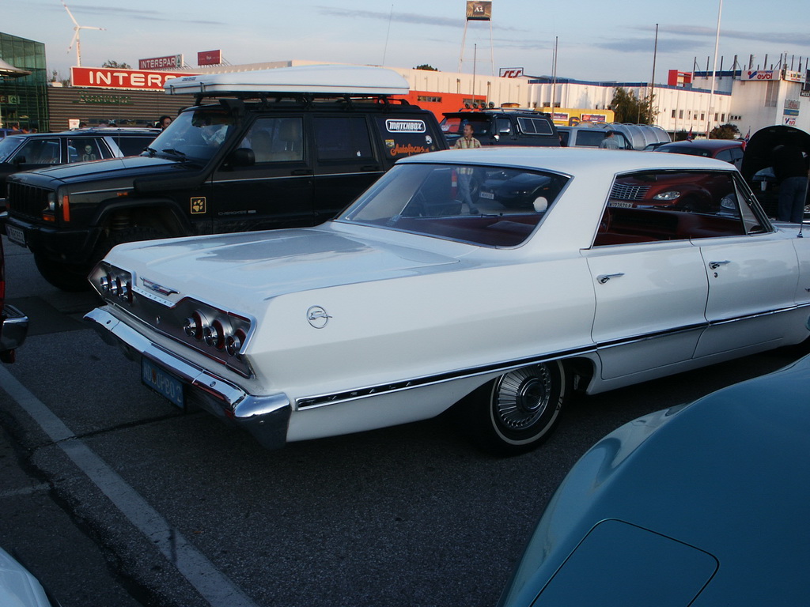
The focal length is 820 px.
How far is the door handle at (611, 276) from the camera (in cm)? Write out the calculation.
Edge pixels: (596, 278), (624, 274)
True size: about 13.6 cm
Size in the image = sqrt((624 - 596)^2 + (278 - 274)^2) = 28 px
Depth = focal length * true size / size in the image = 820 * 13.6 / 28 = 398.3 cm
